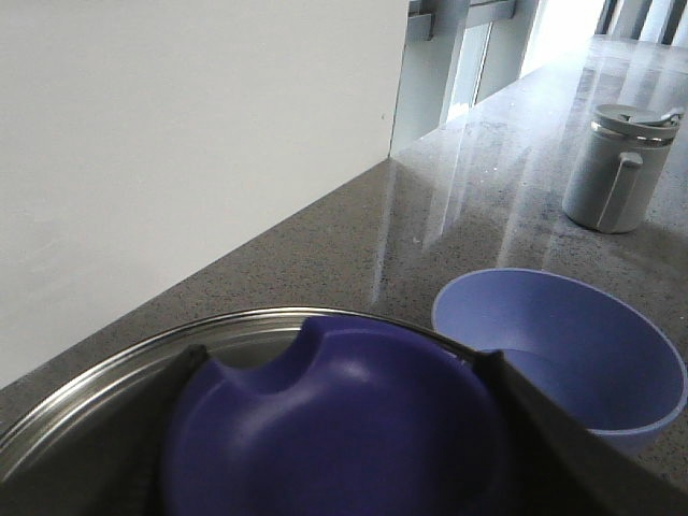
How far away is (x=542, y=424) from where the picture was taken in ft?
0.263

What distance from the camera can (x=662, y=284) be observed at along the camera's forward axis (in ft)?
1.680

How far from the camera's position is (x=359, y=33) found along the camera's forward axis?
0.540m

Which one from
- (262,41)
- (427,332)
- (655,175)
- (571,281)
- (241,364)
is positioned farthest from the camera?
(655,175)

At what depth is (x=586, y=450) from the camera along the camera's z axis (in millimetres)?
74

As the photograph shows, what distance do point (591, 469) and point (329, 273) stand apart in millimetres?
406

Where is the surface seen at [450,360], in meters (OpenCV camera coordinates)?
(0.020, 0.023, 0.100)

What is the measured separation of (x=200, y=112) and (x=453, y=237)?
0.948ft

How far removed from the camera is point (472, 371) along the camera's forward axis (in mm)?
108

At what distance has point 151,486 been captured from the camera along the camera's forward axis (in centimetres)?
7.6

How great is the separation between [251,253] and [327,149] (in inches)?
5.89

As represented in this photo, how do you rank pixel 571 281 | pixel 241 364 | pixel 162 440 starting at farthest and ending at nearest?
1. pixel 571 281
2. pixel 241 364
3. pixel 162 440

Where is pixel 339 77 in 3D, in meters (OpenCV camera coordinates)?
(-0.006, -0.160, 0.535)

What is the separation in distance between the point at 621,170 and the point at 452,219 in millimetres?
173

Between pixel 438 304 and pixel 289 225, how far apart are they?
23.5 cm

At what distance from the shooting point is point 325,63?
504mm

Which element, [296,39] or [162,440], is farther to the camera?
[296,39]

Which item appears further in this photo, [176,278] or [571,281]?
[176,278]

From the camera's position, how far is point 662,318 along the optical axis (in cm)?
46.6

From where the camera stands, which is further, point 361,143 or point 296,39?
point 361,143

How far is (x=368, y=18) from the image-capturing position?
1.788 feet

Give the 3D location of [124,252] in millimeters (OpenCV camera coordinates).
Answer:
(-154, 11, 373)

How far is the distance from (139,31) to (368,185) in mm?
351
